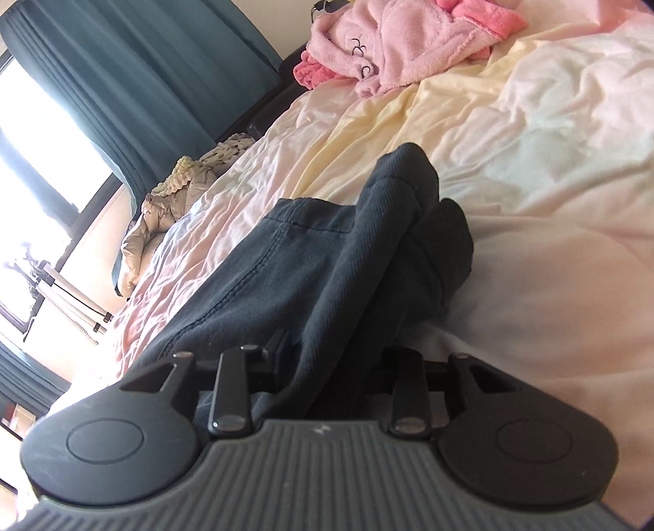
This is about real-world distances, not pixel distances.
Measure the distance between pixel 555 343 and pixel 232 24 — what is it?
80.90 inches

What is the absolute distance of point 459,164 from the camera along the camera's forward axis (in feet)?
0.709

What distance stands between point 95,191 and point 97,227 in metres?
0.245

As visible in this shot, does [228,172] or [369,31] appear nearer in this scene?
[369,31]

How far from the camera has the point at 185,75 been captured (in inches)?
52.61

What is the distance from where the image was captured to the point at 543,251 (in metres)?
0.124

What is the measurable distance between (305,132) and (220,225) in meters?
0.203

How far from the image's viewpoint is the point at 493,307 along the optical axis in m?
0.127

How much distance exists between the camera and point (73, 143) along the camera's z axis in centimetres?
122.3

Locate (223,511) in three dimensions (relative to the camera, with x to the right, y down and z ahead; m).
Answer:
(-0.015, 0.038, 0.034)

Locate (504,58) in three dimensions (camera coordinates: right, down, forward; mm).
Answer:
(210, -235, 242)

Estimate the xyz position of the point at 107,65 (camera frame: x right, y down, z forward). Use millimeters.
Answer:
(-1129, -1051, 1058)

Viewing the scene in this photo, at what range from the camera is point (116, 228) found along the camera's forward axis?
4.553 feet

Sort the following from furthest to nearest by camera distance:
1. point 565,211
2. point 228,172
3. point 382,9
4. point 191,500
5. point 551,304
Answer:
point 228,172
point 382,9
point 565,211
point 551,304
point 191,500

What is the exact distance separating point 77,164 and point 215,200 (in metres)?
1.508

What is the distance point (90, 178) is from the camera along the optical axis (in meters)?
1.347

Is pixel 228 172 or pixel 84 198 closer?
pixel 228 172

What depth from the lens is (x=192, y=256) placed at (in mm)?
429

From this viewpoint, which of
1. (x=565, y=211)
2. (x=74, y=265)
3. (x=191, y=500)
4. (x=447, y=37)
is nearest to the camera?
(x=191, y=500)

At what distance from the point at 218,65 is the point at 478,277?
1.851 metres

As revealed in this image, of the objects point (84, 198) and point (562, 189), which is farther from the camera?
point (84, 198)

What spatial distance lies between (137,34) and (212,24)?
0.461 metres

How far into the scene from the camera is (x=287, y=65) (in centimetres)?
150.9
